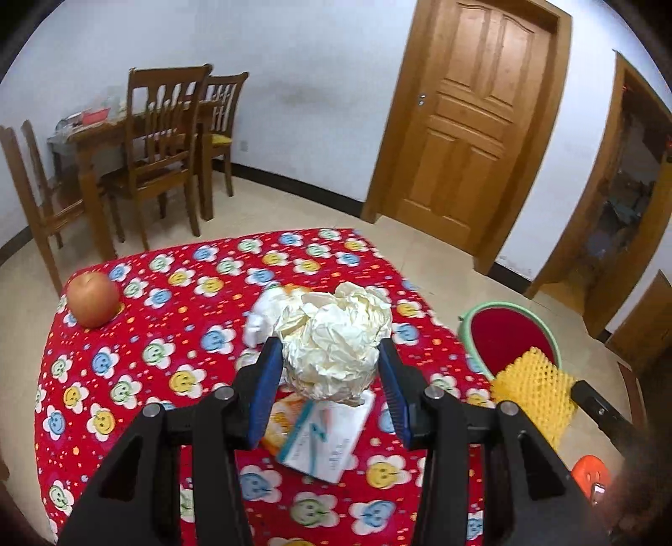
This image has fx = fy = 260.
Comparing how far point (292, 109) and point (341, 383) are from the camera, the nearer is point (341, 383).
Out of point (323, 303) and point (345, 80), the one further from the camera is point (345, 80).
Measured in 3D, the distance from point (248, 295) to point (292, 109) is 1.74 m.
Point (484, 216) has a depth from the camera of 1.57 m.
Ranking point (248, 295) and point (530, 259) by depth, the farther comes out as point (530, 259).
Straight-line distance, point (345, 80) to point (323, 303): 1.74 m.
